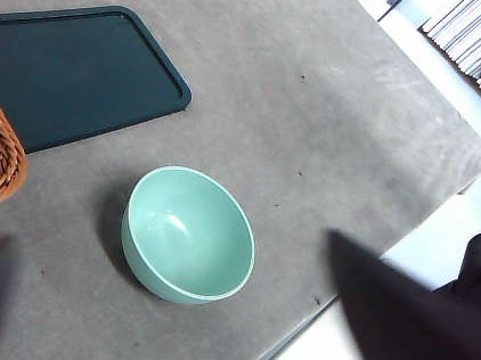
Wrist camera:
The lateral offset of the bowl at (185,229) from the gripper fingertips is one centimetre to the right.
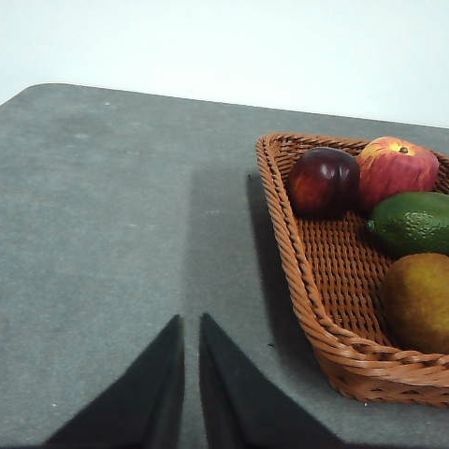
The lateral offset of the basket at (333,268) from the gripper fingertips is eleven centimetres to the right.
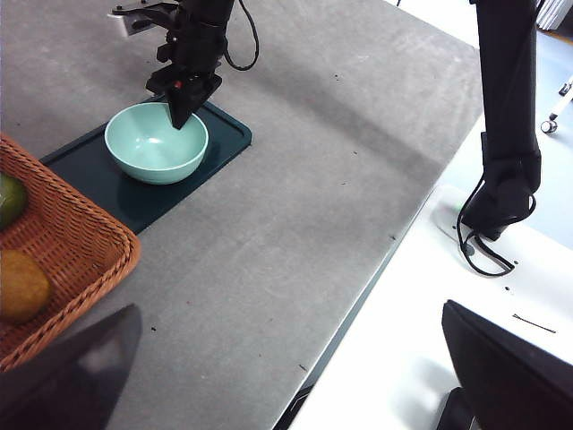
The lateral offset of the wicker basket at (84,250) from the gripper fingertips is twenty-three centimetres to the left.
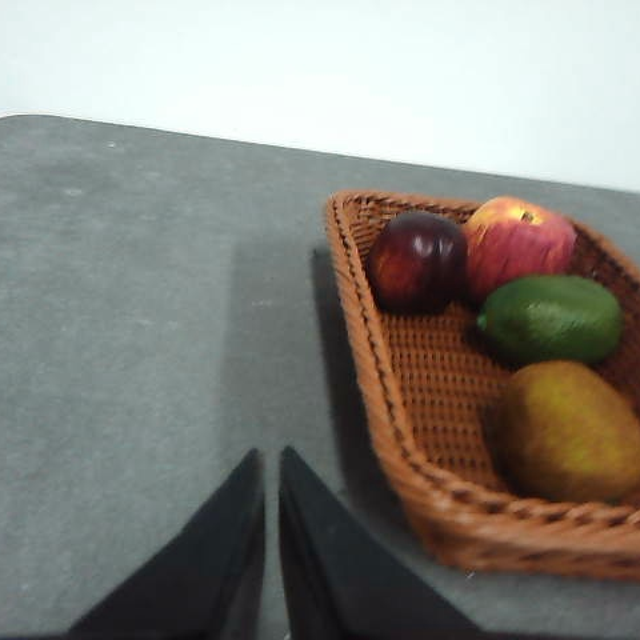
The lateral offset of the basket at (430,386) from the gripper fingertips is nine centimetres to the right.
